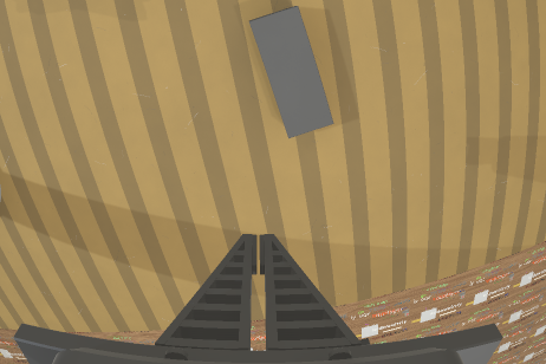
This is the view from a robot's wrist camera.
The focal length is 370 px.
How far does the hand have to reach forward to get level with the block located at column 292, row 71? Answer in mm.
158 mm.
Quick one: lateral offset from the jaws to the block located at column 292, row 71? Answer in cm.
2.5 cm right.
